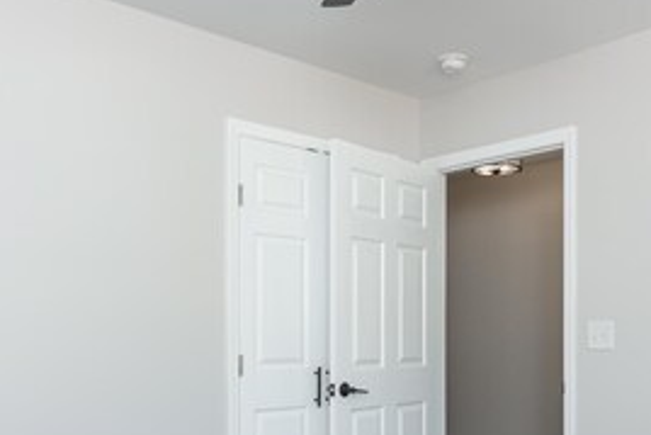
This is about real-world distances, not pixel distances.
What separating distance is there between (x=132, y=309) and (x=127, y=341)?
14cm

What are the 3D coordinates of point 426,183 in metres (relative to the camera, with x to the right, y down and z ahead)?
(0.57, -0.17, 4.05)

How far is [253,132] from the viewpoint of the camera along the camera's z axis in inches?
142

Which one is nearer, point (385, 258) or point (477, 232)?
point (385, 258)

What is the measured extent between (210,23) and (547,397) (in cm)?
358

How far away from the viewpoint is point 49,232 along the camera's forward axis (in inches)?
117

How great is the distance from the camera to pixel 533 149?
3719mm

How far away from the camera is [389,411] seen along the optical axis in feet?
11.9

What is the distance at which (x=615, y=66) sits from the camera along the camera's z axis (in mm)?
3439

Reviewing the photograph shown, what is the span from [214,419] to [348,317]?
0.80 m

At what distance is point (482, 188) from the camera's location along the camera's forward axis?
5.91 m

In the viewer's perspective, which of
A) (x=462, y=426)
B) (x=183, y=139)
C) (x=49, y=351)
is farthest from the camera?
(x=462, y=426)

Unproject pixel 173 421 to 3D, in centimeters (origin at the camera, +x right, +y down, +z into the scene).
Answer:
(-67, 91, 314)

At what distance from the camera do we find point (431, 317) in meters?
3.97

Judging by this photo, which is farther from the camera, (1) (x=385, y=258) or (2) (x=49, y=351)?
(1) (x=385, y=258)

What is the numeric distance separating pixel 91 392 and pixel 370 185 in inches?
65.8

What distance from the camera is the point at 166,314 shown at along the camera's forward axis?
10.5 ft

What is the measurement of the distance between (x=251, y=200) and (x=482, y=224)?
2.86 meters

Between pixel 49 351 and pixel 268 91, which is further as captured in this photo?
pixel 268 91

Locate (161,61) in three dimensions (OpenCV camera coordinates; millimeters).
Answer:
(-706, -656, 3377)

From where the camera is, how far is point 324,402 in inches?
141

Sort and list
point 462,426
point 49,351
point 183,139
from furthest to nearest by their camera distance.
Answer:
point 462,426, point 183,139, point 49,351

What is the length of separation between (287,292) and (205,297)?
0.44 metres
